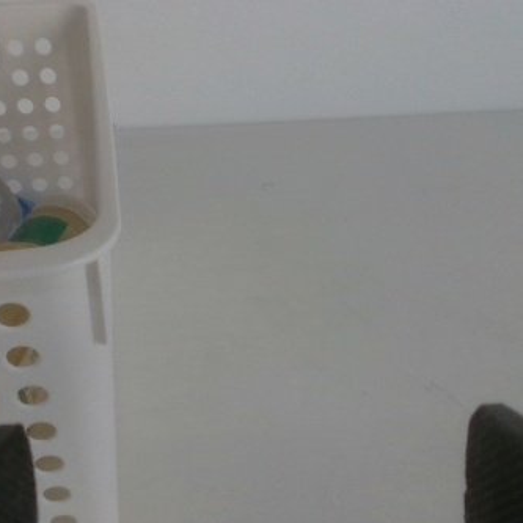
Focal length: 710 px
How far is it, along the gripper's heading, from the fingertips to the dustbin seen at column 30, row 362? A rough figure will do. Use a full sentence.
Looking down the gripper's axis, the fingertips are behind the dustbin seen at column 30, row 362 by 3 in.
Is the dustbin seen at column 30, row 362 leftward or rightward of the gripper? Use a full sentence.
To grasp the dustbin seen at column 30, row 362, the jaws have to slide left.
